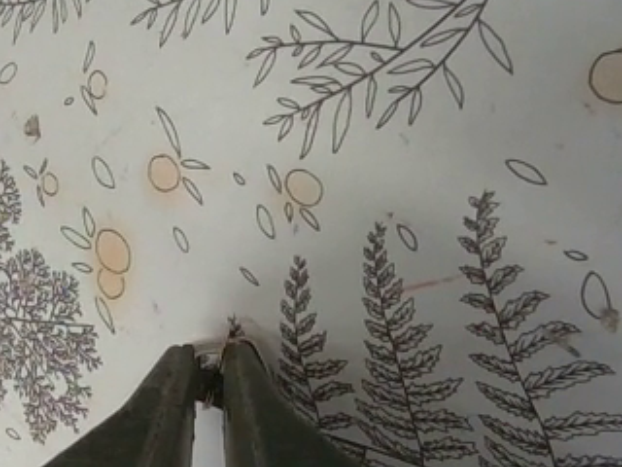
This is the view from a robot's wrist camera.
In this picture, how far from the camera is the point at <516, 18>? approx. 125 mm
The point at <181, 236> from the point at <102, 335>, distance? approx. 36 mm
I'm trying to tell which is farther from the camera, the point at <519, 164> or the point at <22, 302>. the point at <22, 302>
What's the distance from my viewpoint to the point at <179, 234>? approx. 162 mm
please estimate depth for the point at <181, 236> approx. 162 mm
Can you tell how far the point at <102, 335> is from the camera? approx. 177 mm
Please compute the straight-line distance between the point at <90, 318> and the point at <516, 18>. approx. 114 mm
